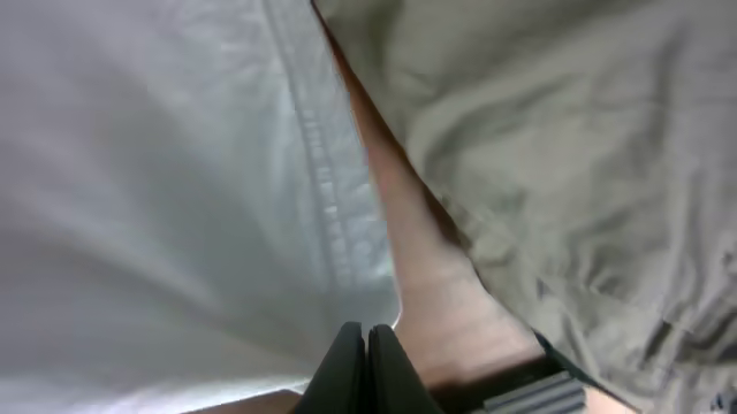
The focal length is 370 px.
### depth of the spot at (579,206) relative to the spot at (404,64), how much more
52 mm

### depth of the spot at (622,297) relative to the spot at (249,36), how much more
46 mm

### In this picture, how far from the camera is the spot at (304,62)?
240 mm

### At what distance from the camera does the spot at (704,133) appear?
260 mm

